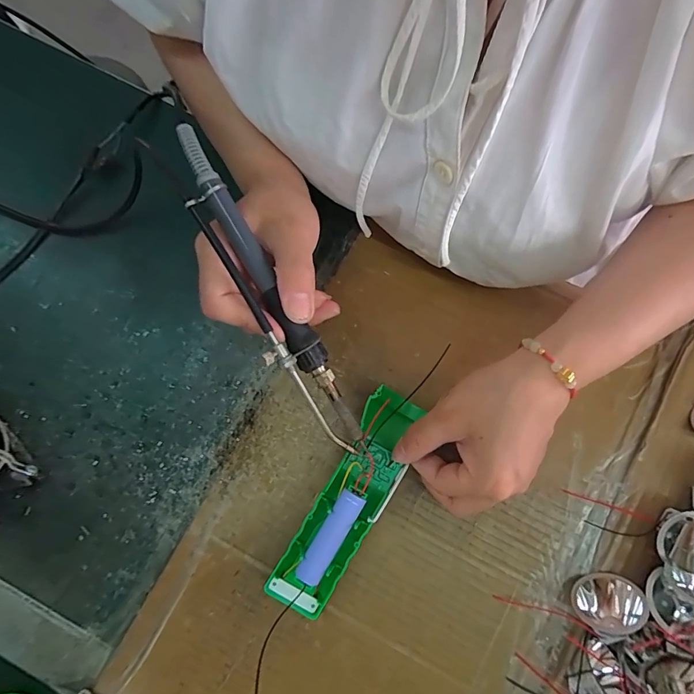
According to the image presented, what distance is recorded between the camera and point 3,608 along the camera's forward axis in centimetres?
29.3

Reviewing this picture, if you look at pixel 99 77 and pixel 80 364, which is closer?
pixel 80 364

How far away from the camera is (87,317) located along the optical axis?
355 millimetres

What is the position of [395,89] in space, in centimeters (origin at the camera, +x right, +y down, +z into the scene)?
(2.5, -12.6, 21.2)

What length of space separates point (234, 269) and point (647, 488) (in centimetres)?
31.0

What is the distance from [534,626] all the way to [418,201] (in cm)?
29.4

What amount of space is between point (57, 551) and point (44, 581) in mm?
20

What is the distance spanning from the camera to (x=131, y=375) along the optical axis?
1.117ft

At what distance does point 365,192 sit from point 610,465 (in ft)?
0.84

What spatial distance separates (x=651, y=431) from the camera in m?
0.27

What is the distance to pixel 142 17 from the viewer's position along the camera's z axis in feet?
0.96

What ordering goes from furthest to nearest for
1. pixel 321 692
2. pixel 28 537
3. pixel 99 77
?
pixel 99 77 > pixel 28 537 > pixel 321 692

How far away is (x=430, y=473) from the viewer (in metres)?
0.26

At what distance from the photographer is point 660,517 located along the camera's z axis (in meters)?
0.26

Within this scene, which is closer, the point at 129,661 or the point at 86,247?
the point at 129,661

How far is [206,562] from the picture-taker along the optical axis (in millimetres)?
294

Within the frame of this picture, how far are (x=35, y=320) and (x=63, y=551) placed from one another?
0.584ft

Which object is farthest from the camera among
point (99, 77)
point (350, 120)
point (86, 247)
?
point (99, 77)

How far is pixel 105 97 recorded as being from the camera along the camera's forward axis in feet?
1.96

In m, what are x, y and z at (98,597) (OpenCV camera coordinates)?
(-0.173, 0.177, 0.297)

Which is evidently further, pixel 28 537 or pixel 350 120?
pixel 28 537

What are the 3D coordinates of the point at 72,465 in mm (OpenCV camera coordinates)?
(-201, 89, 322)

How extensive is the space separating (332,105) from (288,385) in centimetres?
18.8
